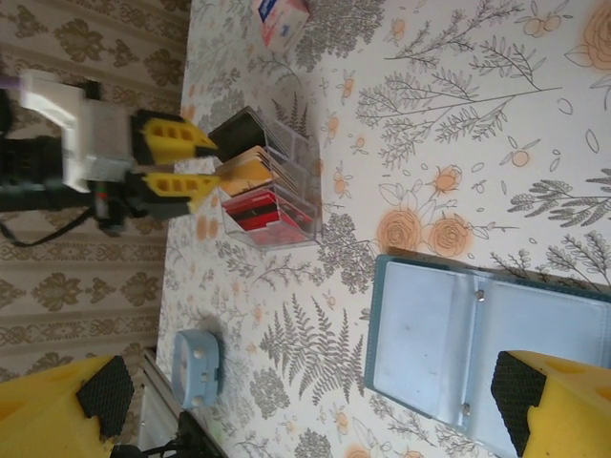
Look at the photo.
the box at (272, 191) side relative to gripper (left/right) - Left
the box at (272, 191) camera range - 12.9 in
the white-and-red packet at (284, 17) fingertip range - 14.7 in
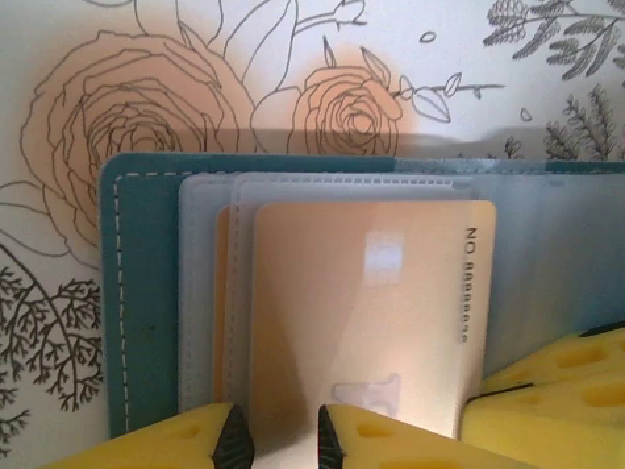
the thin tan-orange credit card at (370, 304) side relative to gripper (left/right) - Right
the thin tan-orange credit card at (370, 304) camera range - 3.9 in
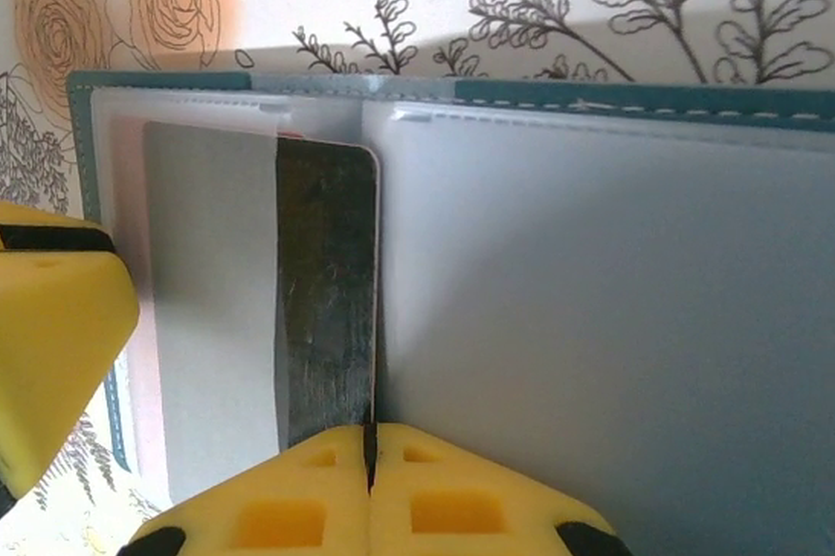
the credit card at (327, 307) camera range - 3.8 in
